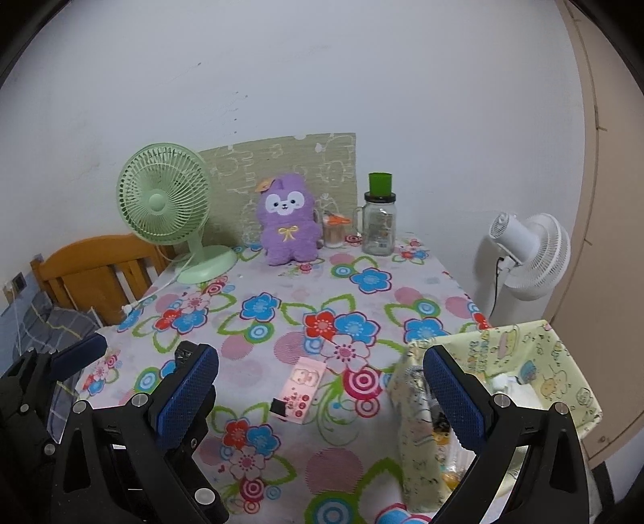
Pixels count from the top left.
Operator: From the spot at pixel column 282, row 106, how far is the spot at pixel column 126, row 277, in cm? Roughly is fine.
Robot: approx. 73 cm
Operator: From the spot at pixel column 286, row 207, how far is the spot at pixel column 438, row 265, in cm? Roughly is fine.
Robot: approx. 37 cm
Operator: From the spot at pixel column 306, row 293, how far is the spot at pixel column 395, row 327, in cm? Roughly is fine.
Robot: approx. 17 cm
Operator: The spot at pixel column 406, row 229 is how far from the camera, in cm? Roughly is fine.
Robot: approx. 69 cm
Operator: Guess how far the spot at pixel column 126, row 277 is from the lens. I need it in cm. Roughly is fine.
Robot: approx. 66 cm
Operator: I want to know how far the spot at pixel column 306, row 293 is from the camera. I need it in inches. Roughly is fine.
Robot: approx. 18 in
